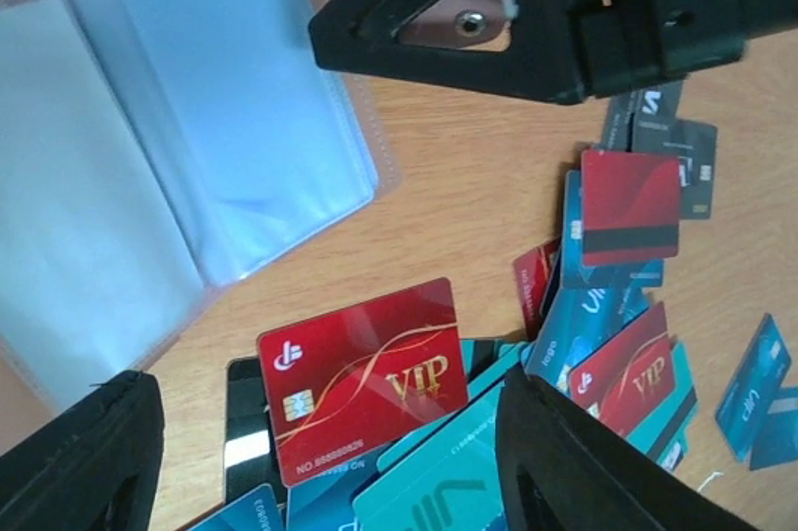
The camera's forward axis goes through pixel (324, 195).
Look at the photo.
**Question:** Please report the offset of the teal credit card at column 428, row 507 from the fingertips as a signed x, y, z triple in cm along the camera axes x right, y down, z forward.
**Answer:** [4.1, 9.1, 13.8]

